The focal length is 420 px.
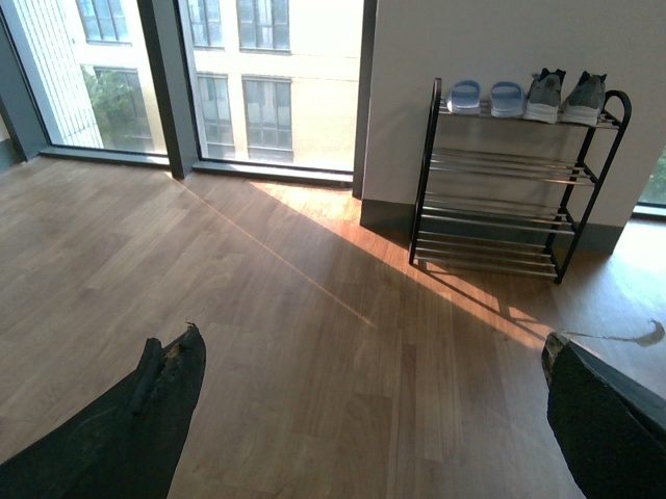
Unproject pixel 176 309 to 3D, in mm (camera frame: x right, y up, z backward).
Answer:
(-435, -151, -1152)

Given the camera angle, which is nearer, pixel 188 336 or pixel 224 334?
pixel 188 336

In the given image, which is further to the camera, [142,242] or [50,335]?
[142,242]

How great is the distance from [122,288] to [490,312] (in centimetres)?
106.1

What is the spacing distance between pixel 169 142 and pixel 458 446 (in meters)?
1.56

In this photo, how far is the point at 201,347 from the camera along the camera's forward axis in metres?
0.10

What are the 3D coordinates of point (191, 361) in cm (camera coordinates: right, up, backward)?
(-3.1, -2.4, -9.2)

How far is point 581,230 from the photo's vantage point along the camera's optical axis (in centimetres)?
123.6

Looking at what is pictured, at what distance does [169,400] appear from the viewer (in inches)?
3.21

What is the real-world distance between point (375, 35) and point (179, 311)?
93.9 centimetres

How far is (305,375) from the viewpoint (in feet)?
3.17

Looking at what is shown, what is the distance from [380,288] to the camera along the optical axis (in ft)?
4.00

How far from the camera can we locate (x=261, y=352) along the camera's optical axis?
1.02 m

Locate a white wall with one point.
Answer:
[479, 53]

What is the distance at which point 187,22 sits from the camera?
5.176 feet

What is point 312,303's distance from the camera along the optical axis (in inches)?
46.01

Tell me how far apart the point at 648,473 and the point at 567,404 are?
19 mm

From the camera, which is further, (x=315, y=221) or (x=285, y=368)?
(x=315, y=221)
